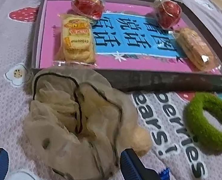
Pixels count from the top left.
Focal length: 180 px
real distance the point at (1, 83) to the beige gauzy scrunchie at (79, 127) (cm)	11.2
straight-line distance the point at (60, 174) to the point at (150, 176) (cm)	7.8
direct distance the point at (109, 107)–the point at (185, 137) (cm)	10.4
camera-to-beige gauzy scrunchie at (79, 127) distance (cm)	14.2
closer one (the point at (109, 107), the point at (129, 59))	point at (109, 107)
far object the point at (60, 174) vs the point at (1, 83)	point at (1, 83)
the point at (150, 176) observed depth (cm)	8.7
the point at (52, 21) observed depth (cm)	27.7
